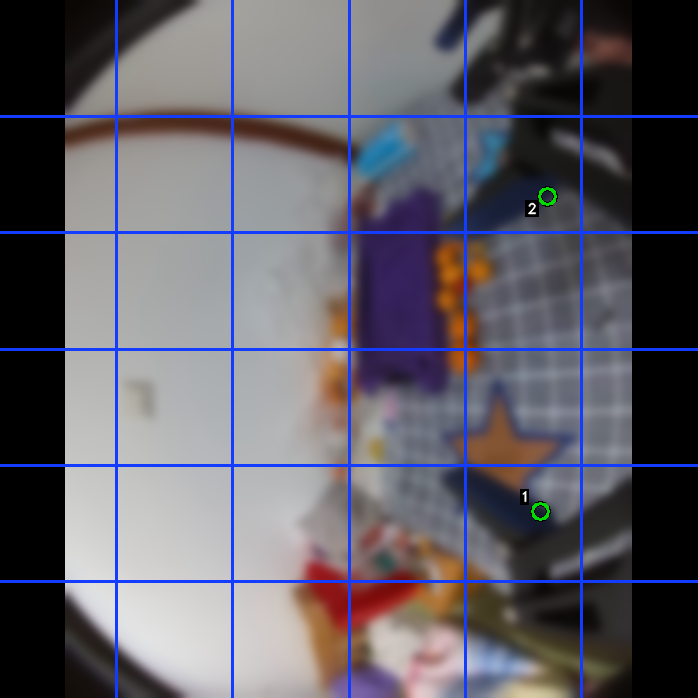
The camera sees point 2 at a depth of 2.4 inches.
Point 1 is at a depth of 2.4 inches.
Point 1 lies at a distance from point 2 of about 4.1 inches.
